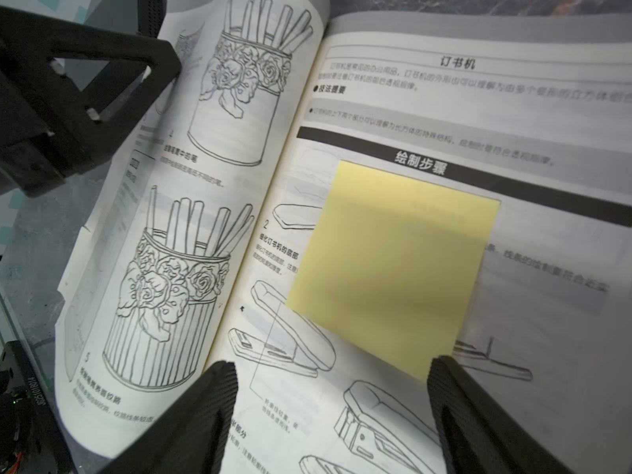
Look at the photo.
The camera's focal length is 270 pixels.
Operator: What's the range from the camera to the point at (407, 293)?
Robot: 123 millimetres
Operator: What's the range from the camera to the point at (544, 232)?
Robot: 100 millimetres
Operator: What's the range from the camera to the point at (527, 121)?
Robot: 106 millimetres
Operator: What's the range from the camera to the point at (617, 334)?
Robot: 88 millimetres
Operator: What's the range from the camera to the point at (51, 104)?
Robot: 132 millimetres
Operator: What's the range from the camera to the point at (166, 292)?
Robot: 151 millimetres
